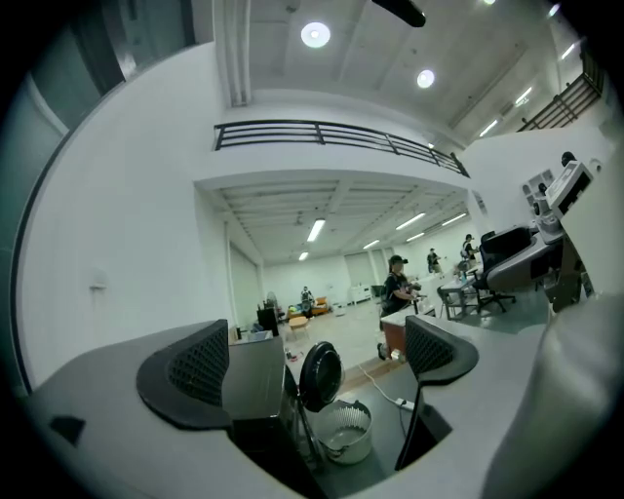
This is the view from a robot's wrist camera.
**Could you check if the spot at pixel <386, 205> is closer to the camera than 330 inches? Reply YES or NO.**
YES

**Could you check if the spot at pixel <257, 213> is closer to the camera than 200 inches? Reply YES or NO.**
YES

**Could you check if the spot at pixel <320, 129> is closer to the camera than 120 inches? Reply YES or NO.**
YES

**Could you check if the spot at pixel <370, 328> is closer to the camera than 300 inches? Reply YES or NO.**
YES

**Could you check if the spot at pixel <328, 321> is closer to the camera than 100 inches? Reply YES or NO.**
NO

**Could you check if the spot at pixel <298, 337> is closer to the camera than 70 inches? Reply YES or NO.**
NO

